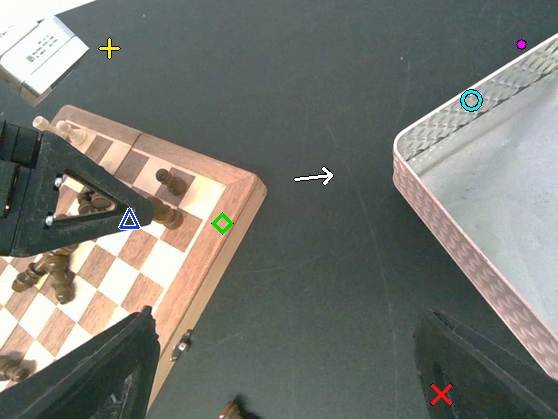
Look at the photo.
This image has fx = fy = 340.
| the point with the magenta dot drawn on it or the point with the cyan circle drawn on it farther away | point with the magenta dot drawn on it |
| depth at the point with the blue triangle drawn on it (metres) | 0.219 |
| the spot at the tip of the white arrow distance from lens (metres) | 0.283 |
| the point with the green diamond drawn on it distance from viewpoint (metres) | 0.270 |
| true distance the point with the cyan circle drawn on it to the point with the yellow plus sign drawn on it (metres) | 0.450 |
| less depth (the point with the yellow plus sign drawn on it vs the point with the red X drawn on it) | point with the red X drawn on it |
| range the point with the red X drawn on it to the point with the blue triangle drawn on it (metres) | 0.197 |
